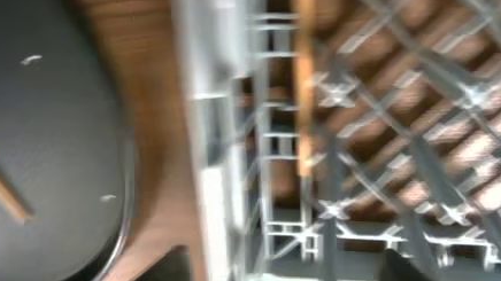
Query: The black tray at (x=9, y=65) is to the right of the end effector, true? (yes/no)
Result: No
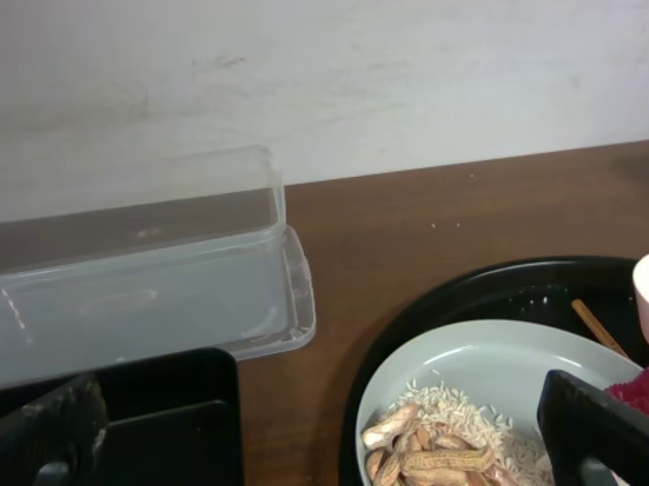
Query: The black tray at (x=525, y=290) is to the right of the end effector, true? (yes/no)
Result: Yes
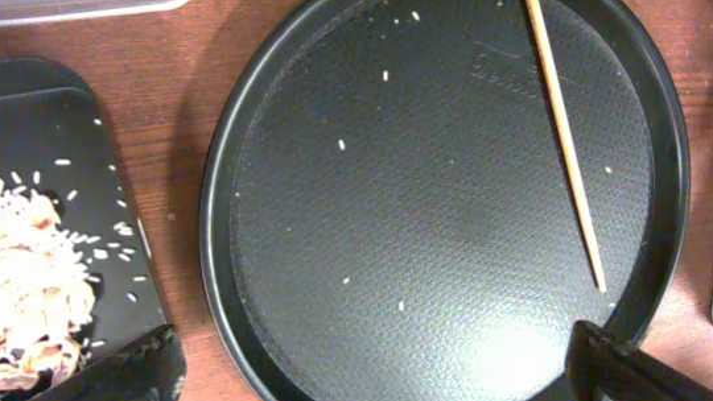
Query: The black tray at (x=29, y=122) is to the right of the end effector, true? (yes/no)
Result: No
